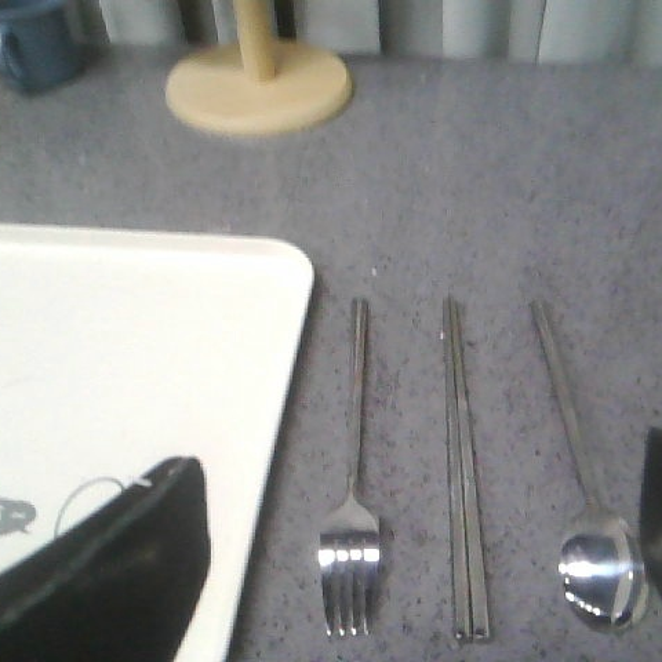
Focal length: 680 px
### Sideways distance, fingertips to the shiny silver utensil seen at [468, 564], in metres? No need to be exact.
right: 0.02

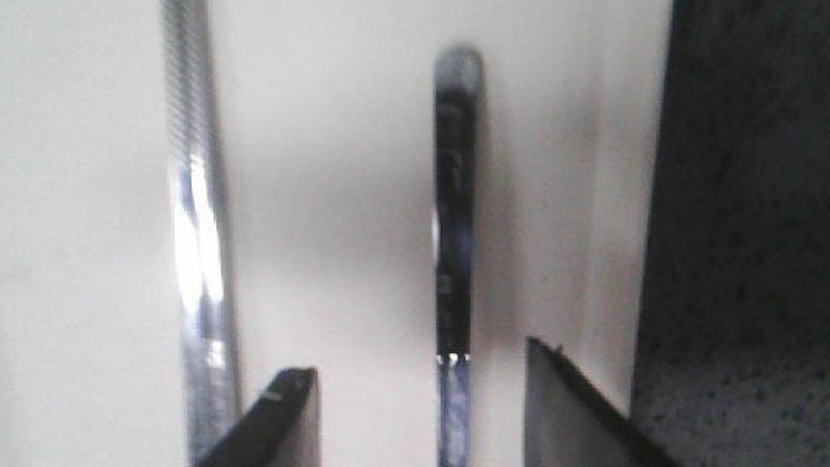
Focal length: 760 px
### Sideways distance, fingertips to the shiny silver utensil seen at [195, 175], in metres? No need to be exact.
left: 0.05

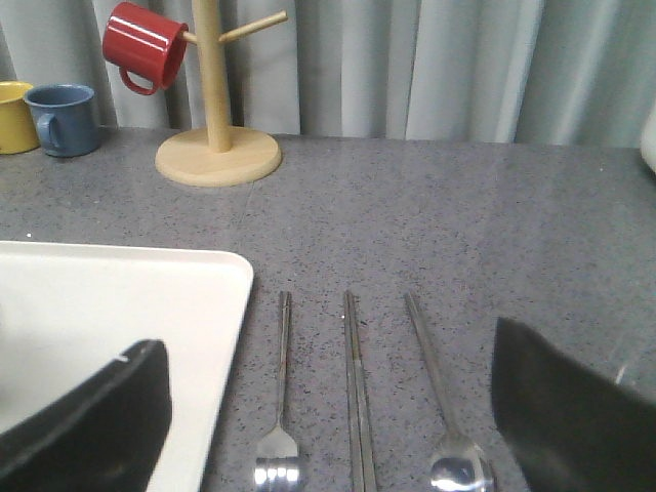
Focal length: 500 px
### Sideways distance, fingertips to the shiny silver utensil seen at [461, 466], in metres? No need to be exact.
right: 0.08

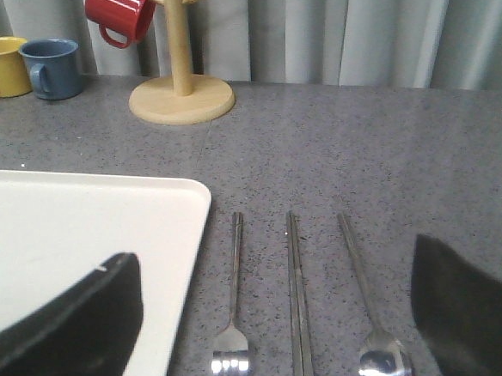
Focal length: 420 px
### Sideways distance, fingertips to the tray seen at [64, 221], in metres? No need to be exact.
left: 0.20

